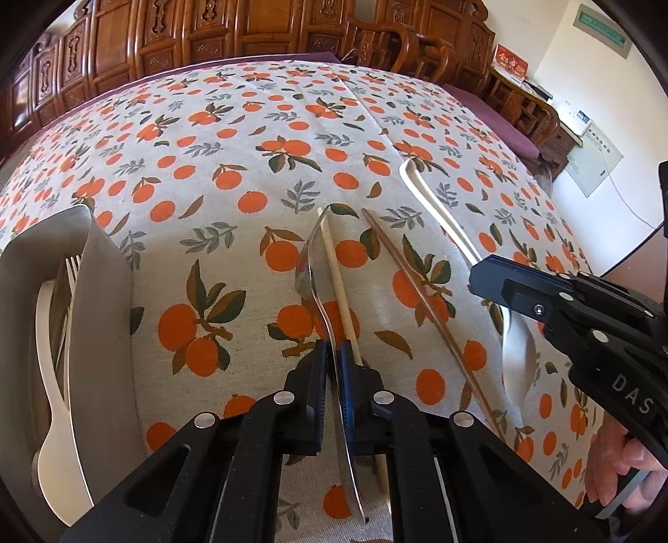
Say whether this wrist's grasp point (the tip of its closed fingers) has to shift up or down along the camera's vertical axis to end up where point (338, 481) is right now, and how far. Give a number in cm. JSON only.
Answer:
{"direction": "down", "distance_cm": 6.3}

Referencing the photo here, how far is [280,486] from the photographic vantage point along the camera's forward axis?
0.309ft

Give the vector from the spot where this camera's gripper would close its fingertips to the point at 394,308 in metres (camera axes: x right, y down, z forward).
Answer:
(0.037, -0.021, 0.020)

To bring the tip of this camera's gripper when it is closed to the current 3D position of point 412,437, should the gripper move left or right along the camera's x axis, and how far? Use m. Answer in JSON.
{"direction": "right", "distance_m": 0.022}

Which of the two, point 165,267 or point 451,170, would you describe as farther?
point 451,170

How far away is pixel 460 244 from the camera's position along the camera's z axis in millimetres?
119

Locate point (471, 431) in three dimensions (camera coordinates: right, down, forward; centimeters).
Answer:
(4.0, 4.3, 5.8)

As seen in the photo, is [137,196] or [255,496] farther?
[137,196]

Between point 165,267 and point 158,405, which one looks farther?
point 165,267

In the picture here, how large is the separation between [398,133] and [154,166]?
26.4 centimetres

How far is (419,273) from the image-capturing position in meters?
0.17

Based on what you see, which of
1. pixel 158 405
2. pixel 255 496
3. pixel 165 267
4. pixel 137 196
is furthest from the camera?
pixel 137 196

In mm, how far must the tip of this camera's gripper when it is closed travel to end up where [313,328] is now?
16

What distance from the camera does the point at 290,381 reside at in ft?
0.30

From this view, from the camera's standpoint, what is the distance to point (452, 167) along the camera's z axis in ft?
0.81

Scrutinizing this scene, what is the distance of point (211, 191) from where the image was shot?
0.550ft

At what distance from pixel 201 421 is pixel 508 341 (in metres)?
0.13

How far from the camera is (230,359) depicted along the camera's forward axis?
0.12 meters

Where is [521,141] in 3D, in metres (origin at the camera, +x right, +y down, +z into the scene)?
(0.738, -0.562, 0.689)

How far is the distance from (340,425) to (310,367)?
0.04 meters

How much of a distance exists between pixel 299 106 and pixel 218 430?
318 mm

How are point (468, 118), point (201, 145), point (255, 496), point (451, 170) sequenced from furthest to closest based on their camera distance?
1. point (468, 118)
2. point (451, 170)
3. point (201, 145)
4. point (255, 496)

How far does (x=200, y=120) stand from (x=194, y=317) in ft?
0.76

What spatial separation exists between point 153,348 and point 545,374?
0.28 metres

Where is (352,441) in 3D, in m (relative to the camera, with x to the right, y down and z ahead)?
(0.006, 0.046, 0.065)

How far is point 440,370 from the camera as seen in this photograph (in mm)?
137

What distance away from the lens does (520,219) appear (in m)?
0.23
